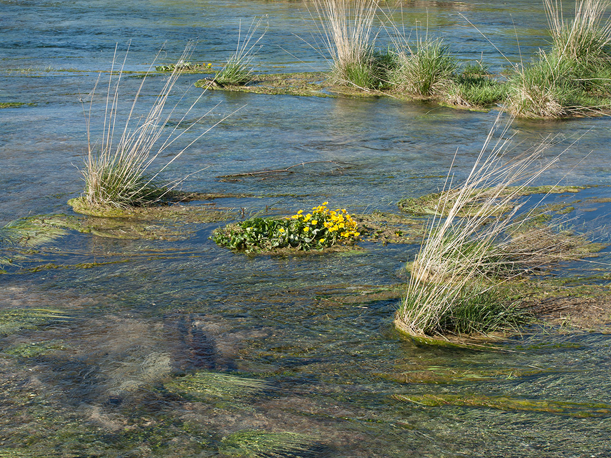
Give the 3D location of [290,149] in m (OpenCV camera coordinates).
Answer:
(-0.18, -0.91, 7.64)

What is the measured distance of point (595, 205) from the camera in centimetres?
590

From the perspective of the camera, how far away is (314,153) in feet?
24.6

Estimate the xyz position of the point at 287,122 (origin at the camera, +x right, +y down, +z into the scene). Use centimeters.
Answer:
(-23, -140, 880)

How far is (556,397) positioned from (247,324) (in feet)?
5.67

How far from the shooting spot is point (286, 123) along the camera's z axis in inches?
345

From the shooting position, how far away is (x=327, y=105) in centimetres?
982

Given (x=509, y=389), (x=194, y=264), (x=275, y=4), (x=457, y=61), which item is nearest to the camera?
(x=509, y=389)

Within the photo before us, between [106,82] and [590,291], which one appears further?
[106,82]

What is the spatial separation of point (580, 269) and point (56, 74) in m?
9.60

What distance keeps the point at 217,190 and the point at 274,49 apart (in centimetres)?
889

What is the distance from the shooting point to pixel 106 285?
14.5 feet

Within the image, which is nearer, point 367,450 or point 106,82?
point 367,450

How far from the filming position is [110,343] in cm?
359

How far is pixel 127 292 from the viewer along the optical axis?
14.1ft

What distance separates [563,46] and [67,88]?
7642 mm

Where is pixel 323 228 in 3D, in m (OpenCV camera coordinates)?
(0.14, 0.00, 5.14)

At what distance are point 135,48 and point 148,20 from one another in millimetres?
4507

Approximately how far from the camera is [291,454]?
2674 mm

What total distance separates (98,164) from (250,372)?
10.0 ft

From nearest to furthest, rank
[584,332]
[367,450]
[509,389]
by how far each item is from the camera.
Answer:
[367,450]
[509,389]
[584,332]

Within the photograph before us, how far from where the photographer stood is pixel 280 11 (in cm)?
2052
